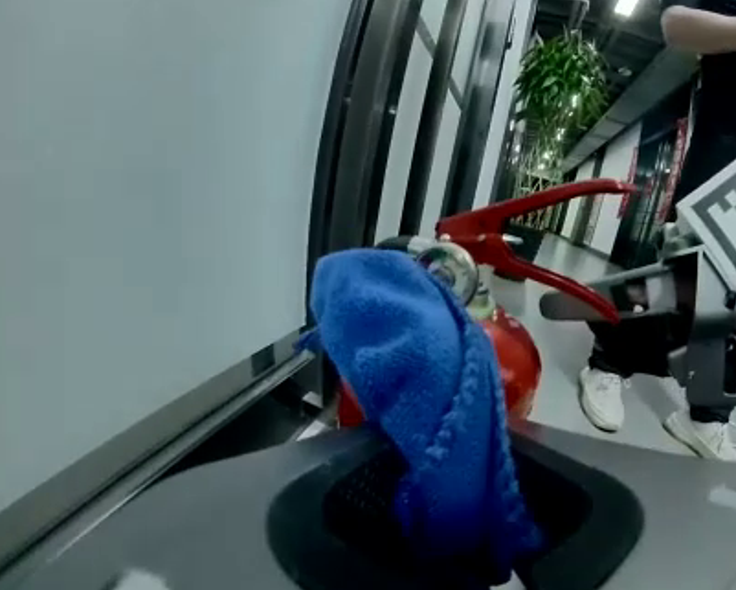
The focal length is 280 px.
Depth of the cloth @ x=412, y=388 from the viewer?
roughly 92 millimeters

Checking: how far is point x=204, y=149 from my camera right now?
roughly 248 millimeters

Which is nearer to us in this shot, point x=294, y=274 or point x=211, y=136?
point x=211, y=136

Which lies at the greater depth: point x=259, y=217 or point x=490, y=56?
point x=490, y=56

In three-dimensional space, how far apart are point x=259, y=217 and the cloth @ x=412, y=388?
roughly 314 millimeters

